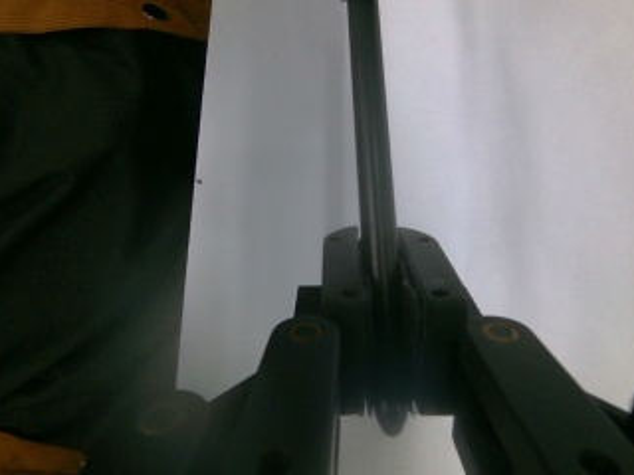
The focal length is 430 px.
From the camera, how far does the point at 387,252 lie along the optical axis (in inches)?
3.60

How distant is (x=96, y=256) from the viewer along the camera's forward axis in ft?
0.723

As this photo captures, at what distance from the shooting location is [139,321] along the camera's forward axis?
233 millimetres

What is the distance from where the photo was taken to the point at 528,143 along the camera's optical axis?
6.00 inches

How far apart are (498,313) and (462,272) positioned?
2.0cm

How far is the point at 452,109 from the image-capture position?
0.159 metres

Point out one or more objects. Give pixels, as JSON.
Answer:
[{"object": "stick", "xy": [369, 119]}]

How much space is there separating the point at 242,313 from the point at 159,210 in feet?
0.281

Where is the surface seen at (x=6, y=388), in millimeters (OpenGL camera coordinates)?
(-158, -77, -226)

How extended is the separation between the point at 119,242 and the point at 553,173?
0.200 m

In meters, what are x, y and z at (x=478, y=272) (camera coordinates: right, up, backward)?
(0.060, -0.013, -0.156)

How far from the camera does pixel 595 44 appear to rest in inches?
5.80

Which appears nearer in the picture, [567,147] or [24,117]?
[567,147]

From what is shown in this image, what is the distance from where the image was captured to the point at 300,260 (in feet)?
0.563

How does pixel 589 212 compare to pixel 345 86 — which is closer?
pixel 589 212

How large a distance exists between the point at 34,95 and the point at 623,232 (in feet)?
0.867

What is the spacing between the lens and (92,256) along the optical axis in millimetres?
220

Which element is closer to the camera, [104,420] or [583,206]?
[583,206]
